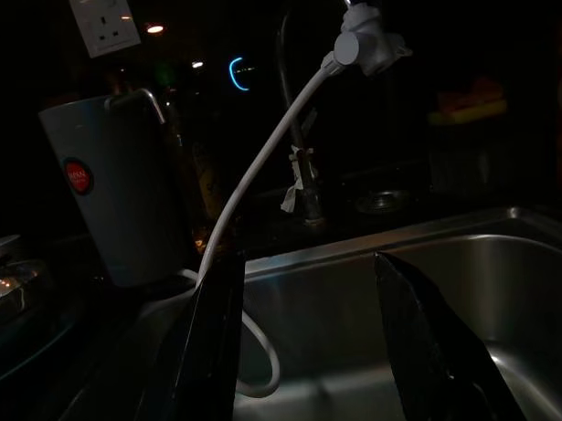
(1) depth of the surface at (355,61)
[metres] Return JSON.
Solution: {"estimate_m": 0.330}
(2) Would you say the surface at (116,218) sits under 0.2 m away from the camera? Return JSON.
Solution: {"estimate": false}
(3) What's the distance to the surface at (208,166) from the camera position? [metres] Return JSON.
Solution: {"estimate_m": 0.512}
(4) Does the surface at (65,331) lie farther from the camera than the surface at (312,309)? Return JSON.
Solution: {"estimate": false}
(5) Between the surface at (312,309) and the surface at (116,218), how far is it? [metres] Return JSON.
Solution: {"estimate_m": 0.271}
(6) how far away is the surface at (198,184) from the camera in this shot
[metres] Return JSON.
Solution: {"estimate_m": 0.501}
